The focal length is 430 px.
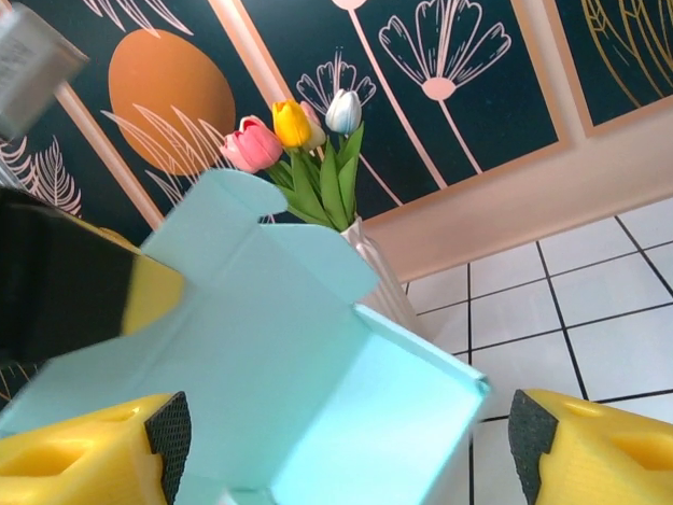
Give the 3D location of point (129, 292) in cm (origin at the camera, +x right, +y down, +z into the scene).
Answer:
(-8.7, 1.7, 17.8)

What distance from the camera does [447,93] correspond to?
579mm

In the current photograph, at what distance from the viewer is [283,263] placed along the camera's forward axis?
0.783 ft

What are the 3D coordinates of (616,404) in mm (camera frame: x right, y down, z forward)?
(225, 122, 336)

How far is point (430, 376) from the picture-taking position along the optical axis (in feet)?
0.875

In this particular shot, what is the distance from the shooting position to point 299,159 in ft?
1.349

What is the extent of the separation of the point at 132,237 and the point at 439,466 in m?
0.787

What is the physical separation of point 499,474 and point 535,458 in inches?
11.93

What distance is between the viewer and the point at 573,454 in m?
0.068

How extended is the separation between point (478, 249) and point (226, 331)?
51.4 centimetres

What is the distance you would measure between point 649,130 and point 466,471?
1.576ft

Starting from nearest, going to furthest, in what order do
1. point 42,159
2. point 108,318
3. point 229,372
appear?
1. point 108,318
2. point 229,372
3. point 42,159

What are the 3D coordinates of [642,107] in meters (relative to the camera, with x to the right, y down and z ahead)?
(0.382, -0.181, 0.525)

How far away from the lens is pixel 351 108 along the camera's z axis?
0.424 meters

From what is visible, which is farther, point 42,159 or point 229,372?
point 42,159

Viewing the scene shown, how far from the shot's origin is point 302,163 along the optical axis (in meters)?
0.414

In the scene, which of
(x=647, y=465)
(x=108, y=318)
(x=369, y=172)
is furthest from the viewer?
(x=369, y=172)

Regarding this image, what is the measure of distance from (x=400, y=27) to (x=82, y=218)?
71.5 cm

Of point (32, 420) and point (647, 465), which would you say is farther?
point (32, 420)

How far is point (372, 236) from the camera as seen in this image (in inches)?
27.89

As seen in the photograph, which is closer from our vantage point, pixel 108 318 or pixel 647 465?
pixel 647 465

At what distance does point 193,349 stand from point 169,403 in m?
0.146

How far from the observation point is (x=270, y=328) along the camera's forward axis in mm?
249
